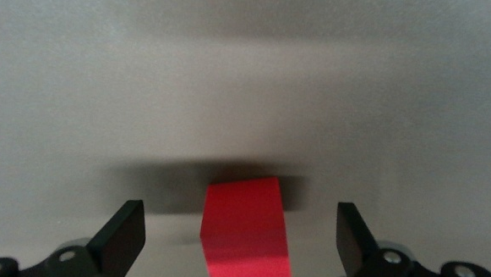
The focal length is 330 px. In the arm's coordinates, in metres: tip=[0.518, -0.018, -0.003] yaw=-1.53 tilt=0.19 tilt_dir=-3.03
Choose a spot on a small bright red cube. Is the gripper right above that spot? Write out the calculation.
Small bright red cube: pixel (244, 244)
Where the gripper would land: (240, 222)
Gap right in the image ≈ 0.002 m
Gap up in the image ≈ 0.009 m, after correcting for the viewing angle (in raw pixels, the point is below the landing spot)
Image right, in the arm's axes = (cos(yaw), sin(yaw)) = (cos(-1.53), sin(-1.53)) = (0.041, -0.999)
Image up, in the arm's axes = (-sin(yaw), cos(yaw)) = (0.999, 0.041)
Move = gap right × image right + gap up × image up = 0.002 × (0.041, -0.999) + 0.009 × (0.999, 0.041) = (0.009, -0.002) m
Target = tip + move = (0.518, -0.018) + (0.009, -0.002) = (0.527, -0.020) m
Length of the move = √(0.009² + (-0.002)²) = 0.009 m
Lined up (within 0.02 m)? 0.009 < 0.02, so yes
